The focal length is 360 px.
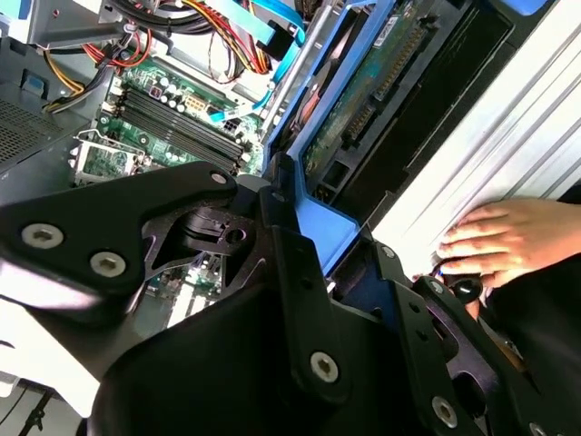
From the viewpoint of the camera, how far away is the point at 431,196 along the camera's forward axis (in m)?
0.442

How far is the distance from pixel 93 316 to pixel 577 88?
0.490 meters

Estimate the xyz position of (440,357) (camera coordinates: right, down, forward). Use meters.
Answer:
(0.035, 0.033, 0.083)

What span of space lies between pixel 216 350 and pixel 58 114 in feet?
1.294

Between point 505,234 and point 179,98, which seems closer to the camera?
point 179,98

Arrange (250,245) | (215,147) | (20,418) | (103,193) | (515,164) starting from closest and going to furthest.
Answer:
(103,193) < (250,245) < (215,147) < (515,164) < (20,418)

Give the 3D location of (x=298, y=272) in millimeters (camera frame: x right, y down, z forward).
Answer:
(2, 13, 84)

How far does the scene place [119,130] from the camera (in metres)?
0.381

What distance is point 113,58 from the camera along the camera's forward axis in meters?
0.323

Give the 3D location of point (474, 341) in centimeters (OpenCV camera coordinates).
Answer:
(5.2, 3.5, 9.9)

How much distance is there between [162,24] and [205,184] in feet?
0.842

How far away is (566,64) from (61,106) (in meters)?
0.516

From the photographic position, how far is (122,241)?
0.072 m

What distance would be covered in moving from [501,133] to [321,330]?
1.385 feet

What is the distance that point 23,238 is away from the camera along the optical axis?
0.062 m

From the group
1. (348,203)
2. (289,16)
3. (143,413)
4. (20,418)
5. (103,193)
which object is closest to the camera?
(143,413)

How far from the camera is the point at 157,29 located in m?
0.295

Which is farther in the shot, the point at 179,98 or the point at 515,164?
the point at 515,164

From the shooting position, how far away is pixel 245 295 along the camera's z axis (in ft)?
0.266

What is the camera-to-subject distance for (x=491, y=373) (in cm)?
9.1

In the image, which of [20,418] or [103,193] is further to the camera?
[20,418]

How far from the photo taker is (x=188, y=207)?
3.68 inches

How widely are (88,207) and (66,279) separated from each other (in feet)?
0.066
